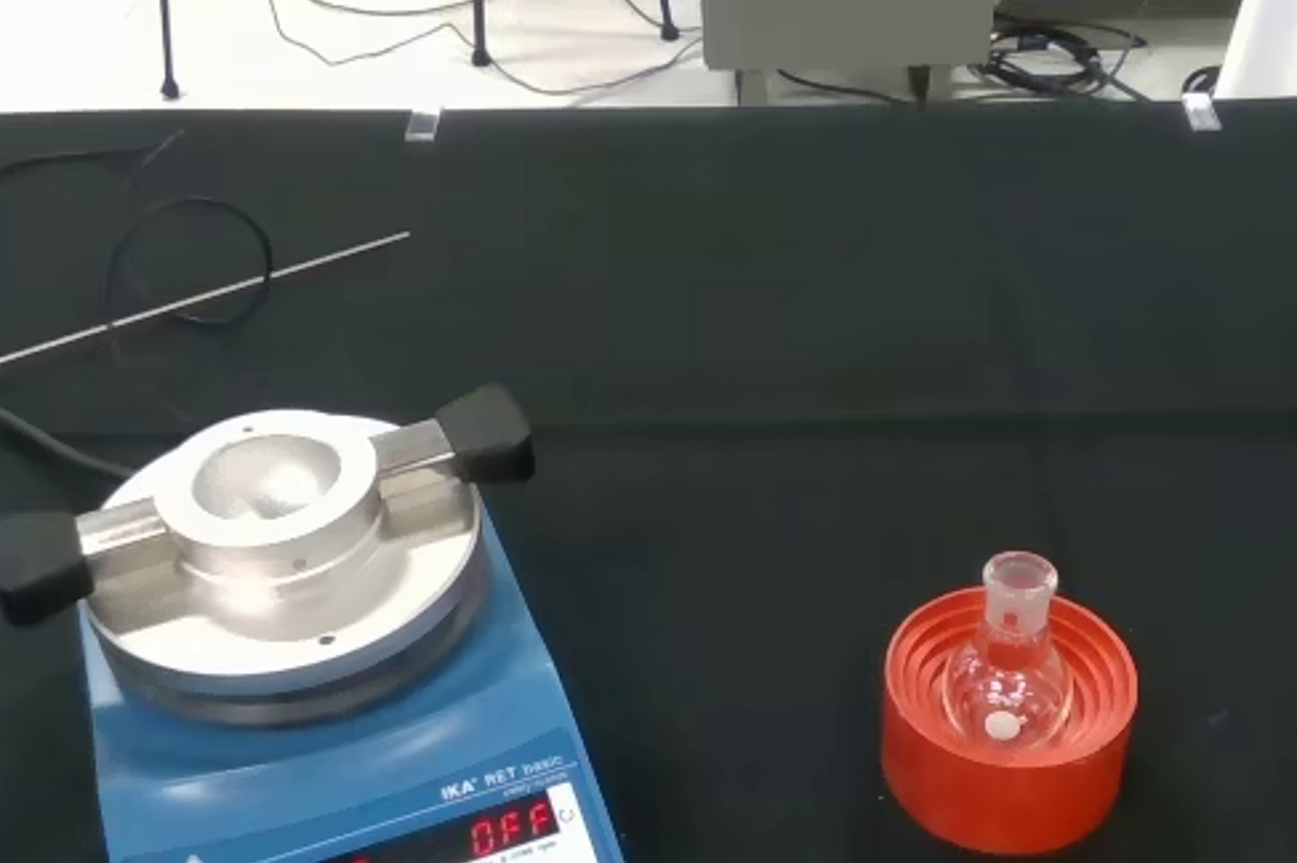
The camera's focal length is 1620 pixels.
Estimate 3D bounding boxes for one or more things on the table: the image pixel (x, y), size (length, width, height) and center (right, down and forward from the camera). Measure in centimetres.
1. red plastic flask holder: [970, 795]; [9.2, 8.4, 4.9]; [13.6, 11.5, 60.9] cm

